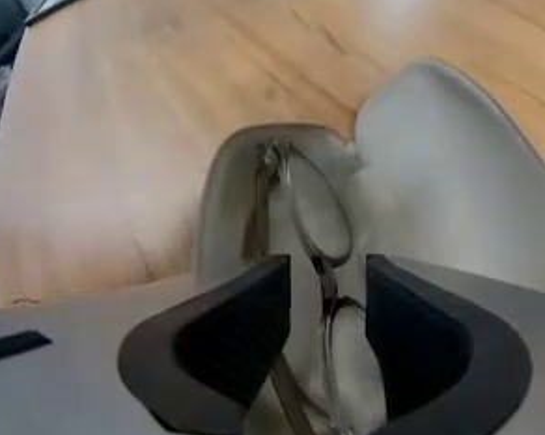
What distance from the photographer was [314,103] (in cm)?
20.2

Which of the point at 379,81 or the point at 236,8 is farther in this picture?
the point at 236,8

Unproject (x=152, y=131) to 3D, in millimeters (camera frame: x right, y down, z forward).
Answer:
(-103, -66, 231)

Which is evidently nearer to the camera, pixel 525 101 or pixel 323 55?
pixel 525 101

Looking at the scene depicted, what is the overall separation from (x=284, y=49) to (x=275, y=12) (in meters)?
0.075

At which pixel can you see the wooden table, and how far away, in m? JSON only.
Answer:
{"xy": [305, 30], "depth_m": 0.237}

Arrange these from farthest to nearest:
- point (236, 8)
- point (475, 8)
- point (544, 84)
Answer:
point (236, 8)
point (475, 8)
point (544, 84)

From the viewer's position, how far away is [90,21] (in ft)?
1.186

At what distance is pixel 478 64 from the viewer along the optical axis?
17.6 cm

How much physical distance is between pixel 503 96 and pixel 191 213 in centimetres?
25.0

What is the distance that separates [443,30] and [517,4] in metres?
0.134

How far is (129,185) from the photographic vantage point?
0.215 m

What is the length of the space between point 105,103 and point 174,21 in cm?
14.0

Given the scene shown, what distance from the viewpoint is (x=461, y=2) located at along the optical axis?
0.205 meters

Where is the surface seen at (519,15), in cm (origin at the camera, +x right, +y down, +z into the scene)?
(27.1, -20.3, 17.9)

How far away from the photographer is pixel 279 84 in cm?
21.7

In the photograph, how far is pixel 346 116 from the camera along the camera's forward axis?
0.627 feet

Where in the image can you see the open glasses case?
(475, 176)

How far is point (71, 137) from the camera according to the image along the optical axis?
255 millimetres
